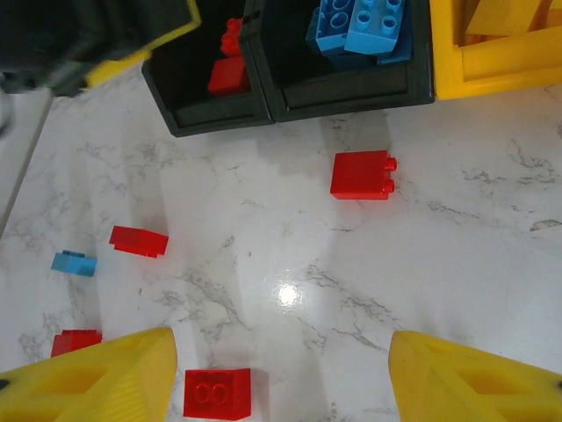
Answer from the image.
1. In the image from the wrist camera, what shift lines the gripper up on the small blue brick at x=335, y=15?
(A) left by 3.6 cm, up by 9.9 cm
(B) left by 3.6 cm, down by 9.9 cm
(C) right by 3.6 cm, down by 9.9 cm
(D) right by 3.6 cm, up by 9.9 cm
(D)
2. Which vertical adjustment, up or down in the camera picture, aims the jaws straight at the yellow plastic bin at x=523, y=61?
(A) up
(B) down
(A)
3. Say whether the arm needs to shift left or right to align with the small blue lego at x=71, y=263.
(A) right
(B) left
(B)
4. If I wanted my jaws lined up with the yellow plastic bin, how far would I slide sideways?
(A) right by 13.0 cm
(B) left by 13.0 cm
(A)
5. how much further does the gripper need to advance to be level with the small blue brick at x=335, y=15
(A) 21.8 cm
(B) 14.7 cm
(A)
6. Depth of the yellow plastic bin from the viewer?
(A) 27.7 cm
(B) 41.2 cm
(C) 18.6 cm
(D) 61.4 cm
(C)
7. If the hand keeps moving straight where it points, how far until the fingertips are level with the small blue lego at x=71, y=263?
(A) 13.0 cm
(B) 24.5 cm
(B)
